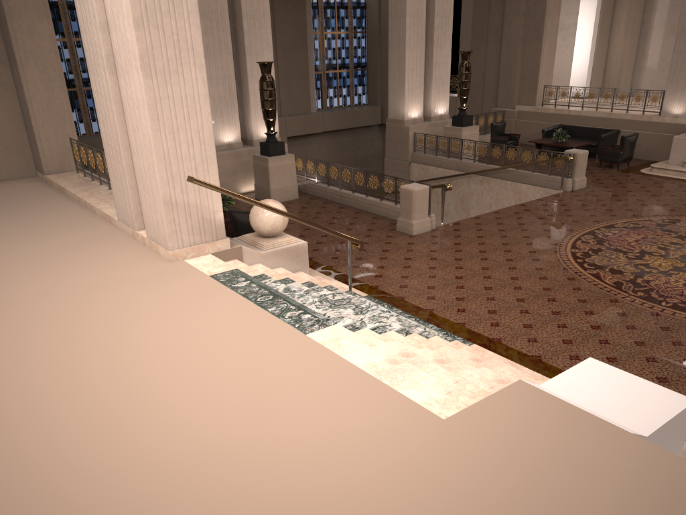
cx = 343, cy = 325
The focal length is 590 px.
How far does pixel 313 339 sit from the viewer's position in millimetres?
4797

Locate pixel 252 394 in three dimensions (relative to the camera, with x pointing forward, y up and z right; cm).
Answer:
(407, -48, -62)

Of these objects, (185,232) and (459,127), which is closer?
(185,232)

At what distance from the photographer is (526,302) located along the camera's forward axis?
25.2 ft

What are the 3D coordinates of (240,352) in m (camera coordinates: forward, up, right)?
(4.64, -0.21, -0.81)

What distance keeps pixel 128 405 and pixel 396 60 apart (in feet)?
47.5

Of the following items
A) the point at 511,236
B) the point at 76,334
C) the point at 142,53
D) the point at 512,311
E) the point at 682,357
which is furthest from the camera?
the point at 511,236

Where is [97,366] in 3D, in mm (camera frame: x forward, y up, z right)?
(4499, -313, -1872)

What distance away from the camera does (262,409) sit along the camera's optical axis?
154 inches

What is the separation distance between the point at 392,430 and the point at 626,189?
38.2 ft

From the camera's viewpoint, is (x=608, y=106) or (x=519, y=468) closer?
(x=519, y=468)

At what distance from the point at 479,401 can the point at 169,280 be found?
3593 mm

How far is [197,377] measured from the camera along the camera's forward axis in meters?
4.31

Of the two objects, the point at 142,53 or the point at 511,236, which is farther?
the point at 511,236

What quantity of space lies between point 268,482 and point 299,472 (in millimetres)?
187

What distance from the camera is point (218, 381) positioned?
4247mm

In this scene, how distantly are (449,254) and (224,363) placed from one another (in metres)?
5.80

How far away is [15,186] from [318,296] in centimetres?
736

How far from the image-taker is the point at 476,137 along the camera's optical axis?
52.3ft

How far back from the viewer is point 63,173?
1082 centimetres

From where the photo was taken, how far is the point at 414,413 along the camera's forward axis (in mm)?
3815

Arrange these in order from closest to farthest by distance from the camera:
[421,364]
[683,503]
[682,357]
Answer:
1. [683,503]
2. [421,364]
3. [682,357]

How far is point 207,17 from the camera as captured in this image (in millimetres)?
12196
